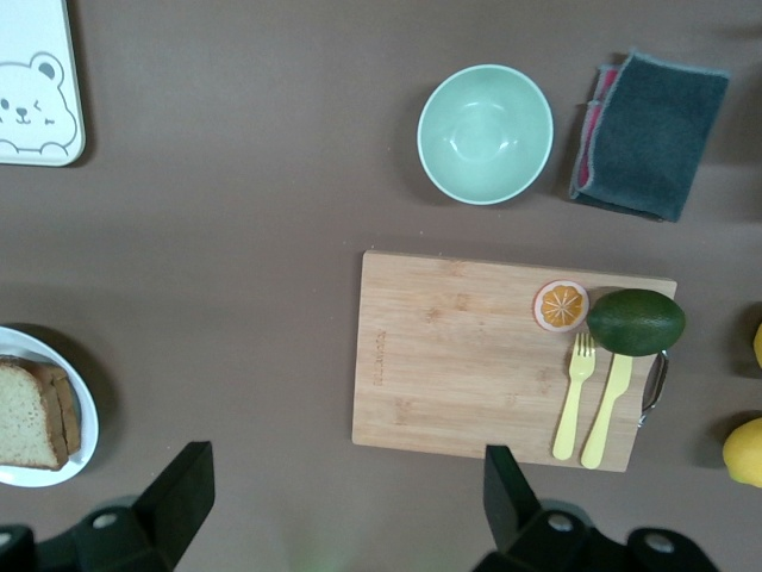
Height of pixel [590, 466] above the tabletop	1.6 cm.
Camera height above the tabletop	49.7 cm.
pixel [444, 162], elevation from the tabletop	2.1 cm.
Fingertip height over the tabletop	35.7 cm.
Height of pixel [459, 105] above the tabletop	2.1 cm.
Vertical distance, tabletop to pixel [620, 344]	6.9 cm.
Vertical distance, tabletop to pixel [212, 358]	0.0 cm.
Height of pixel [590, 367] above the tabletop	2.2 cm.
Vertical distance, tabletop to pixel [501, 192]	4.3 cm.
